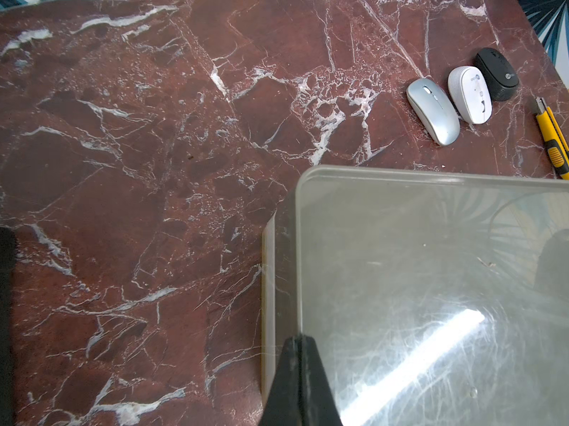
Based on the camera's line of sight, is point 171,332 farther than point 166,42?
No

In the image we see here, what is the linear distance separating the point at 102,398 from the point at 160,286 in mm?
115

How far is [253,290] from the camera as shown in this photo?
0.302 meters

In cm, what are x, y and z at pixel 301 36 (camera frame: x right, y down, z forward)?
(2.8, -25.6, 36.8)

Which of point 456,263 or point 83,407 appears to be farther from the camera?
point 83,407

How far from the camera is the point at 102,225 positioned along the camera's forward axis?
28.7 centimetres

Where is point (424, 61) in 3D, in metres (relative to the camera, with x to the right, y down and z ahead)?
(0.245, -0.248, 0.402)

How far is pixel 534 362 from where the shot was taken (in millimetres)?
129

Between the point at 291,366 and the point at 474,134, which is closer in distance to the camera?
the point at 291,366

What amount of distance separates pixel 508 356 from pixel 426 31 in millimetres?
495

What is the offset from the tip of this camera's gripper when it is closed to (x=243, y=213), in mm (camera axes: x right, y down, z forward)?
(-58, -49, 218)

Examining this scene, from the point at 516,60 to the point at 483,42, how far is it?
82 millimetres

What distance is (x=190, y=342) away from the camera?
0.927 feet

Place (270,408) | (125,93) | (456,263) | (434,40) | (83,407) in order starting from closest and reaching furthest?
(270,408) → (456,263) → (83,407) → (125,93) → (434,40)

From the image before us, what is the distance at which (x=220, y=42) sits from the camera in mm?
344

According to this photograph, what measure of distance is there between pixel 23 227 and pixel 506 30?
0.831 metres

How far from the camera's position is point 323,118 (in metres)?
0.353

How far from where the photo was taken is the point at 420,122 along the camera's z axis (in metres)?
0.381

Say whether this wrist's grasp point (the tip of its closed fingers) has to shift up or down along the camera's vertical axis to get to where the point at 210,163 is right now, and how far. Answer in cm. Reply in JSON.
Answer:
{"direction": "up", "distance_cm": 11.0}

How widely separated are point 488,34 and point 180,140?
597 millimetres

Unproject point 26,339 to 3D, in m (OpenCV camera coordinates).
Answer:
(-0.261, 0.121, 0.261)

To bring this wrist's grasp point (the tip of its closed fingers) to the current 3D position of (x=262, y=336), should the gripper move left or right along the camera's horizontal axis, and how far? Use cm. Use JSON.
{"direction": "left", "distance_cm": 3.1}

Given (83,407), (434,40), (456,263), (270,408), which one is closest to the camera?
(270,408)

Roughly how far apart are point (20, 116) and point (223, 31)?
262 mm

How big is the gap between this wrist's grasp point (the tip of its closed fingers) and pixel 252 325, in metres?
0.219

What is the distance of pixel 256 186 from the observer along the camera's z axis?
32.2cm

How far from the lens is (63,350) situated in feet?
0.867
